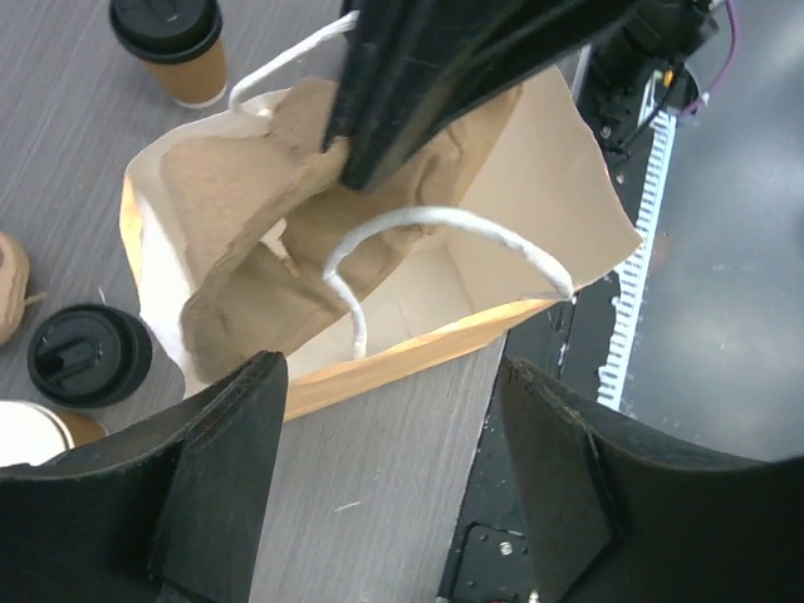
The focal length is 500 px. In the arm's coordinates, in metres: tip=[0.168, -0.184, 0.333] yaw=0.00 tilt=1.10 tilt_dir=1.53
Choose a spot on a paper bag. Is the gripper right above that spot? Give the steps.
Paper bag: pixel (450, 289)
Where the gripper would land: (368, 397)
Gap right in the picture: about 0.080 m
Gap up in the picture: about 0.105 m
Picture right, in the arm's axes = (cos(yaw), sin(yaw)) = (cos(0.00), sin(0.00)) = (1.000, 0.000)
Picture up, in the arm's axes = (-sin(yaw), cos(yaw)) = (0.000, 1.000)
Move = gap right * picture right + gap up * picture up = 0.080 * (1.000, 0.000) + 0.105 * (0.000, 1.000) = (0.080, 0.105) m
Target = tip + move = (0.168, -0.184) + (0.080, 0.105) = (0.248, -0.079) m
Length of the move = sqrt(0.080^2 + 0.105^2) = 0.132 m
Lined up (within 0.02 m)? 0.132 >= 0.02, so no
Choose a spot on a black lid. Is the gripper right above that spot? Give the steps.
Black lid: pixel (91, 351)
Where the gripper would land: (368, 397)
Gap right in the picture: about -0.230 m
Gap up in the picture: about 0.036 m
Picture right, in the arm's axes = (cos(yaw), sin(yaw)) = (cos(0.00), sin(0.00)) = (1.000, 0.000)
Picture up, in the arm's axes = (-sin(yaw), cos(yaw)) = (0.000, 1.000)
Move = gap right * picture right + gap up * picture up = -0.230 * (1.000, 0.000) + 0.036 * (0.000, 1.000) = (-0.230, 0.036) m
Target = tip + move = (0.168, -0.184) + (-0.230, 0.036) = (-0.062, -0.148) m
Length of the move = sqrt((-0.230)^2 + 0.036^2) = 0.233 m
Lined up (within 0.02 m)? 0.233 >= 0.02, so no
